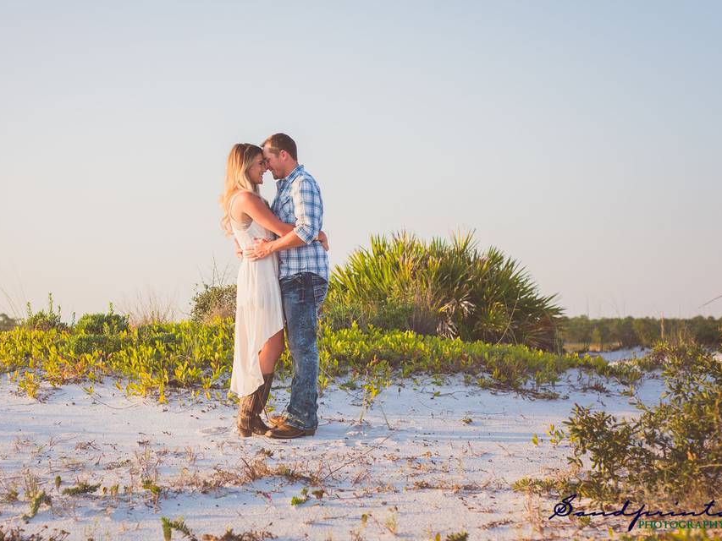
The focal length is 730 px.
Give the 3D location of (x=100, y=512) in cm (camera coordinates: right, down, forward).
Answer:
(-166, 155, 466)

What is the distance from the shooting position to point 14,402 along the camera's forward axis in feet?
25.7

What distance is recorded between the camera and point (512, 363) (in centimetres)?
939

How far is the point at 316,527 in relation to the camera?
4.41 metres

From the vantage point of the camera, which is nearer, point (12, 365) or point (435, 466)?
point (435, 466)

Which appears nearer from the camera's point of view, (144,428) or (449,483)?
(449,483)

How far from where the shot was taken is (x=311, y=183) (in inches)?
247

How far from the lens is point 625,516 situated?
4.40m

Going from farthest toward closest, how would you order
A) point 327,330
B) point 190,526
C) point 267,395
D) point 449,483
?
point 327,330, point 267,395, point 449,483, point 190,526

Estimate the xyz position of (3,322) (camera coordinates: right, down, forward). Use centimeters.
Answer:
(-787, 115, 1610)

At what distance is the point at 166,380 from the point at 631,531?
5.35m

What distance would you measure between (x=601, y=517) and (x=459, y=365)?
4.81 metres

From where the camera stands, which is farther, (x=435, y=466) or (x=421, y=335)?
(x=421, y=335)

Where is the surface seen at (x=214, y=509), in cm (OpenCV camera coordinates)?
(-95, 156, 476)

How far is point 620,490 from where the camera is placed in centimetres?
457

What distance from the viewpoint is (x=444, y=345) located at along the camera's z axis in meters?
9.73

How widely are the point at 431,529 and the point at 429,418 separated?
315cm

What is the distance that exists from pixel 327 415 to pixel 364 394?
2.03 ft

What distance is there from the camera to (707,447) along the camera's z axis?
4441 mm

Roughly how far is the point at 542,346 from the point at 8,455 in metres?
10.5

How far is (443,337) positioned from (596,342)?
994 cm

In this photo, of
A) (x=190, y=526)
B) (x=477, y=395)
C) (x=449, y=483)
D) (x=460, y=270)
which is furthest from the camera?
(x=460, y=270)

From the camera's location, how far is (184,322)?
37.6ft
